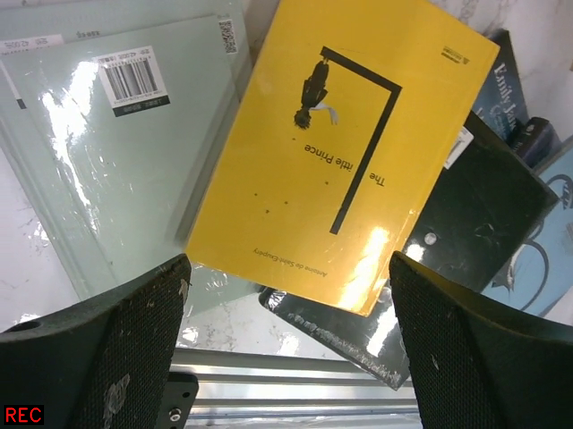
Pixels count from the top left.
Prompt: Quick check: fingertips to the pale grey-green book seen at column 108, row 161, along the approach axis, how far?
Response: 8.1cm

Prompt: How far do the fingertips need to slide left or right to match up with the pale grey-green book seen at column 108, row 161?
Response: Left 11.0cm

